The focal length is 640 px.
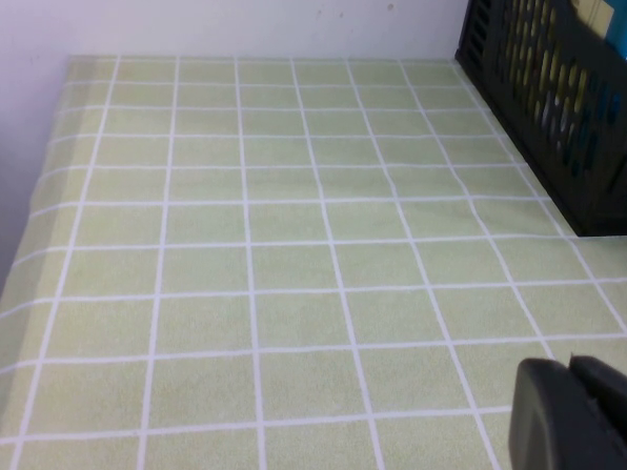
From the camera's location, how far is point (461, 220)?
1.341 feet

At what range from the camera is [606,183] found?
381 mm

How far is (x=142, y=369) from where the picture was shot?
0.999 ft

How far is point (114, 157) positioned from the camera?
437 millimetres

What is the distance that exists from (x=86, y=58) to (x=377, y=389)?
39.3 cm

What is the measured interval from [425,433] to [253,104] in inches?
12.13

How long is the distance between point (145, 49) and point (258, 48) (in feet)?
0.315

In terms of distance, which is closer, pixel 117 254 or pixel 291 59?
pixel 117 254

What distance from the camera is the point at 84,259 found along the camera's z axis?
35.9 centimetres

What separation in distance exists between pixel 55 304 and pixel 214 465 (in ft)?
0.413

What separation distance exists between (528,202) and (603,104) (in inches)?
3.06

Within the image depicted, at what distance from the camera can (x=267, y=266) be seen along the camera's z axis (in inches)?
14.35

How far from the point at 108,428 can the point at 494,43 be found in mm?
409

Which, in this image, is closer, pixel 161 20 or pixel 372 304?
pixel 372 304

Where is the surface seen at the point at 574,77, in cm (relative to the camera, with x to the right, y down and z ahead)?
(16.7, -10.1, 41.1)

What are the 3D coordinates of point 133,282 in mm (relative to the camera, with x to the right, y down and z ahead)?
(-97, 26, 348)

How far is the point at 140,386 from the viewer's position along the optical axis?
297 millimetres

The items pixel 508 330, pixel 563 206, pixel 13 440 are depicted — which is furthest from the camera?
pixel 563 206

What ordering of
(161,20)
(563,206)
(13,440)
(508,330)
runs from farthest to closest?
(161,20) > (563,206) > (508,330) > (13,440)

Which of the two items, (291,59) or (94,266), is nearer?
(94,266)

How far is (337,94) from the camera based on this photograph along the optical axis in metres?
0.531

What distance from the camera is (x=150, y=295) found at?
1.118ft

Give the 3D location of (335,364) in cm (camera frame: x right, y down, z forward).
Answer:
(1.1, 6.4, 31.4)
